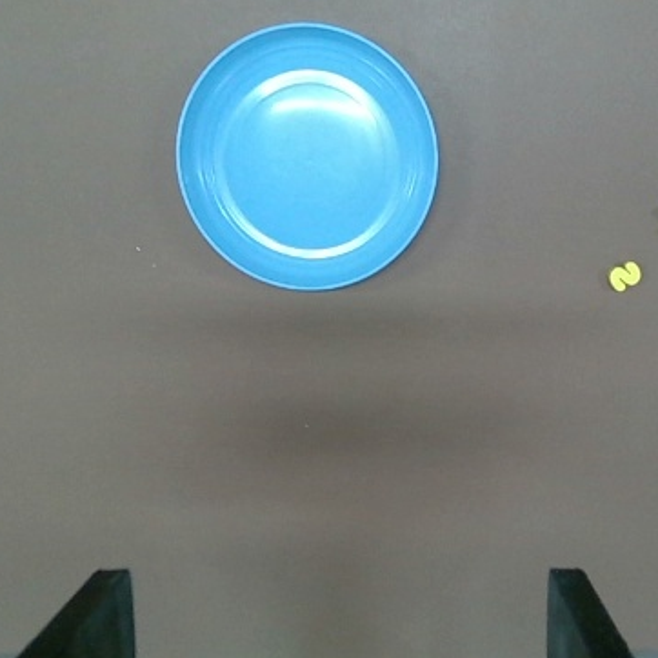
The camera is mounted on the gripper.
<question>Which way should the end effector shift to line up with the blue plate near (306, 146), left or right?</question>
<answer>Left.</answer>
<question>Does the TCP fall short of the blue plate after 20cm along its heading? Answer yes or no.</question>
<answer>Yes.</answer>
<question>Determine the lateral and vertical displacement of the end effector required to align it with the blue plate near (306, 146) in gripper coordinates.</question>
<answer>Left 5.4cm; up 16.2cm.</answer>
